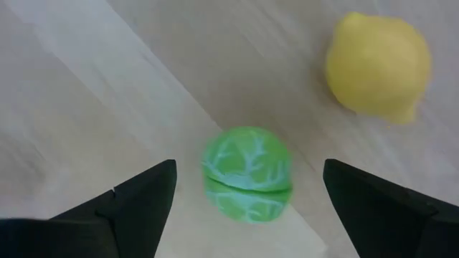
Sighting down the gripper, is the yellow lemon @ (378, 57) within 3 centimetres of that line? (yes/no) no
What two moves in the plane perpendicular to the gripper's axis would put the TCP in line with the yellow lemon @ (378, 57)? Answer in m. right: 0.055, up: 0.051
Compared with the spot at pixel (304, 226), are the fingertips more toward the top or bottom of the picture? top
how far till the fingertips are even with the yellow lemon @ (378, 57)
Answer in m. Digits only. 0.010
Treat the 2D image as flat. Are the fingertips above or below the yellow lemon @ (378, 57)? below
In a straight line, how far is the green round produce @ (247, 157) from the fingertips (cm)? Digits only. 0.7
